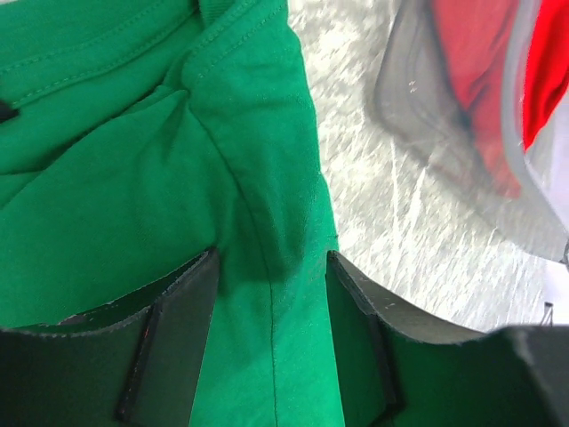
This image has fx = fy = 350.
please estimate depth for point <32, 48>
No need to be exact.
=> 10 centimetres
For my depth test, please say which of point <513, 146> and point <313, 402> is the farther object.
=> point <313, 402>
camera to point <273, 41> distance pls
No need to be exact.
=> 14 centimetres
